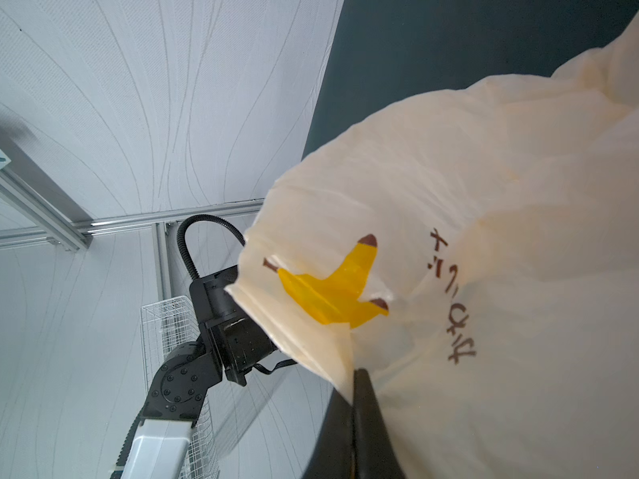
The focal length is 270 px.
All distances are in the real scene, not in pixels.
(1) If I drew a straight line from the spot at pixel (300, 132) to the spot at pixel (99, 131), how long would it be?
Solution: Roughly 40.2 cm in a straight line.
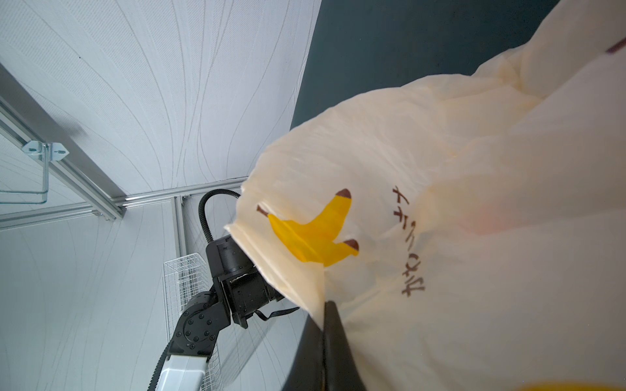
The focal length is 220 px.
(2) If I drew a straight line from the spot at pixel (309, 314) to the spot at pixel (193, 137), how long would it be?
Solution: Roughly 70.0 cm in a straight line.
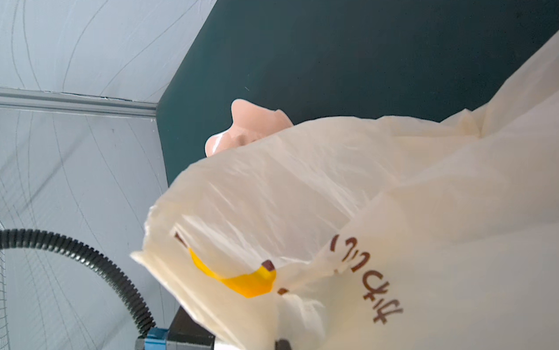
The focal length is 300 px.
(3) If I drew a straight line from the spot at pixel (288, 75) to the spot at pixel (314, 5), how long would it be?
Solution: Roughly 8.1 cm in a straight line.
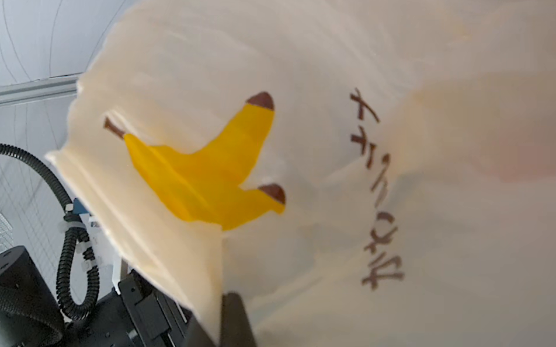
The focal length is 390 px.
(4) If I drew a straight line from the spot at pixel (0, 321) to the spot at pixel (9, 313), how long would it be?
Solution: Roughly 0.7 cm in a straight line.
